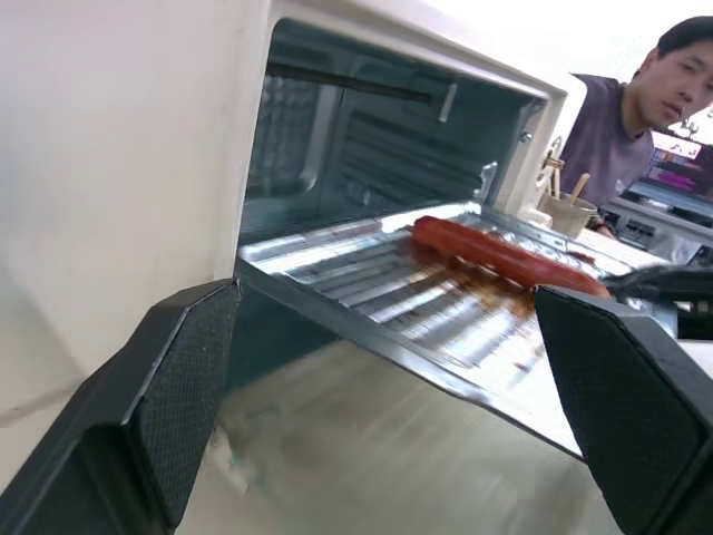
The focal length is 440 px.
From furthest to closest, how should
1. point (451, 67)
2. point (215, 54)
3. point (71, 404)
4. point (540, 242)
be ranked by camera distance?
1. point (540, 242)
2. point (451, 67)
3. point (215, 54)
4. point (71, 404)

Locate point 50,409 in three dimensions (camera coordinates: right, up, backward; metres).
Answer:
(-0.143, -0.066, -0.203)

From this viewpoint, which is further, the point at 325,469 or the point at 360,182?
the point at 360,182

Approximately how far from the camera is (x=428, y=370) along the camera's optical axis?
0.15 m

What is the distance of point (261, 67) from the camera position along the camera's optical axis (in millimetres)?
117

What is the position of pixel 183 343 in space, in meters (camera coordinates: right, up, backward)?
(-0.028, -0.012, -0.071)

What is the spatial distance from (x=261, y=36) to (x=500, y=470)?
24.4 cm

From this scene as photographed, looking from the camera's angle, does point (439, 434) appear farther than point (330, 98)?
No

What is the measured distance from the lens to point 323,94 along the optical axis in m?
0.39

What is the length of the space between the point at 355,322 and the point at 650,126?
106.0cm

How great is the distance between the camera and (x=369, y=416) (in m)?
0.26

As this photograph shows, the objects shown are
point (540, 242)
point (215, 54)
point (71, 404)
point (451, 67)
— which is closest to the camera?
point (71, 404)

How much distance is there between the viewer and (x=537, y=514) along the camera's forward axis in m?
0.23

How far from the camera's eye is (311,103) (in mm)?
388

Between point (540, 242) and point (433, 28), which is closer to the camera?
point (433, 28)

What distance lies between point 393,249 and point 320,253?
1.95 inches

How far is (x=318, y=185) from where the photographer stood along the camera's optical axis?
1.420ft

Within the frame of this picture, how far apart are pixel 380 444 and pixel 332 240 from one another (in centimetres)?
11.5

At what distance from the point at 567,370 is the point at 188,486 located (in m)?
0.07

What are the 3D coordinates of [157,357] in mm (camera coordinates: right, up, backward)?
(-30, -13, -65)

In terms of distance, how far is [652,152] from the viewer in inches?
41.36

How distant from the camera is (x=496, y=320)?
20.6 centimetres

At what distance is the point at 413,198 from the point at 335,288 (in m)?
0.24
